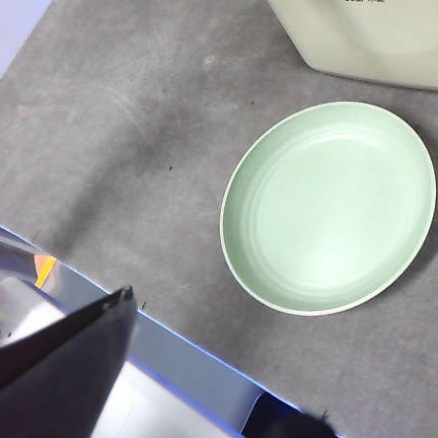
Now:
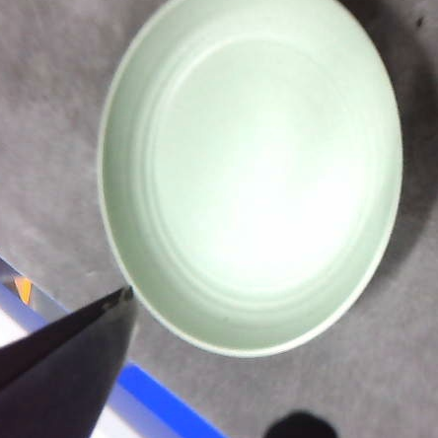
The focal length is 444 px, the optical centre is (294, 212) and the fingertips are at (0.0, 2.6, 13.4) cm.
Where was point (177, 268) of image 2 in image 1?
[263, 272]
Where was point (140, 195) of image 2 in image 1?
[246, 227]
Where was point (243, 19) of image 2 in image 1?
[336, 128]
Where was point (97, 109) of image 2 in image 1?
[216, 174]
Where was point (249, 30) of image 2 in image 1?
[338, 134]
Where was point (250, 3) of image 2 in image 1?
[343, 120]
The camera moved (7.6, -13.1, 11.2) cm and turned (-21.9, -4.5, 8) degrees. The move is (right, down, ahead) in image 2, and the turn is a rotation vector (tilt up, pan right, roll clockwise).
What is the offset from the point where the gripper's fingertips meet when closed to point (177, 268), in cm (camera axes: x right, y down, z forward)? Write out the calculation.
Match in image 1: (263, 272)
Lens distortion: small
With the camera's turn undone = (263, 272) rotated by (21.9, 4.5, -8) degrees = (295, 102)
Disparity in y = 102 - 268 = -166 px
Pixels from centre = 102 - 212 = -110 px
Depth = (focal length · move down - pixels from centre · move ahead) / disparity = (444 · (-13.1) - (-110) · 11.2) / (-166) = (-5816.4 - (-1232)) / (-166) = -4584.4 / (-166) = 27.6 cm
Right of the camera = (x - centre x) · depth / focal length = (177 - 294) · 27.6 / 444 = -7.3 cm
Down from the camera = (y - centre y) · depth / focal length = (268 - 212) · 27.6 / 444 = 3.5 cm
From the fingertips = (right, down, depth) - fingertips = (-7.3, 3.5, 27.6) - (0.0, 2.6, 13.4) = (-7.3, 0.9, 14.2) cm
Is that point where the fingertips would close? no
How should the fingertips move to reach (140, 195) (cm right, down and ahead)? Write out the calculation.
Match in image 1: (246, 227)
Lens distortion: small
With the camera's turn undone = (246, 227) rotated by (21.9, 4.5, -8) degrees = (270, 56)
Disparity in y = 56 - 195 = -139 px
Pixels from centre = 56 - 212 = -156 px
Depth = (focal length · move down - pixels from centre · move ahead) / disparity = (444 · (-13.1) - (-156) · 11.2) / (-139) = (-5816.4 - (-1747.2)) / (-139) = -4069.2 / (-139) = 29.3 cm
Right of the camera = (x - centre x) · depth / focal length = (140 - 294) · 29.3 / 444 = -10.2 cm
Down from the camera = (y - centre y) · depth / focal length = (195 - 212) · 29.3 / 444 = -1.1 cm
From the fingertips = (right, down, depth) - fingertips = (-10.2, -1.1, 29.3) - (0.0, 2.6, 13.4) = (-10.2, -3.7, 15.9) cm
Is that point where the fingertips would close? no
